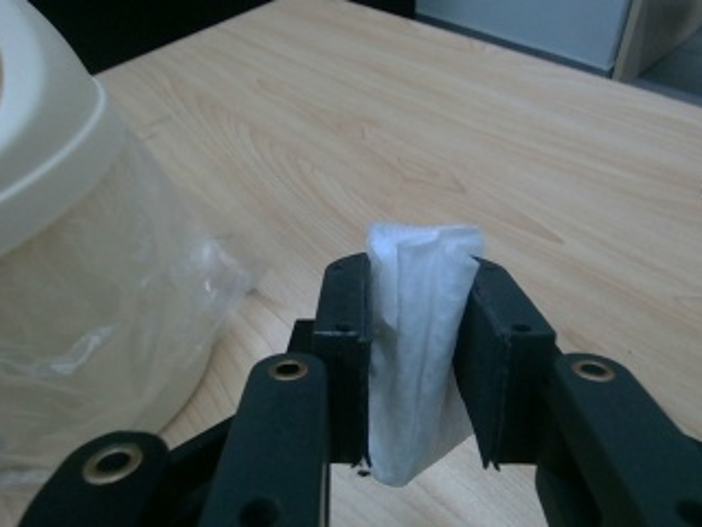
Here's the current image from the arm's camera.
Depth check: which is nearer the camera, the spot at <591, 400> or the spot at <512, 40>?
the spot at <591, 400>
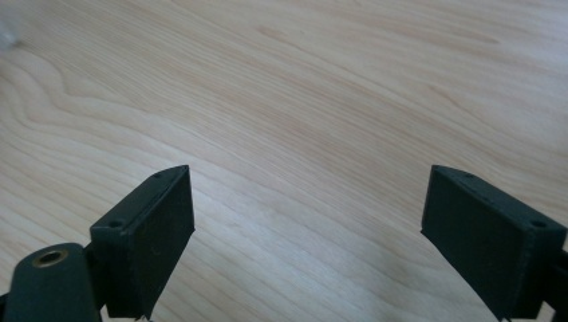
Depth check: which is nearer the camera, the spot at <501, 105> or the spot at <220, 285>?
the spot at <220, 285>
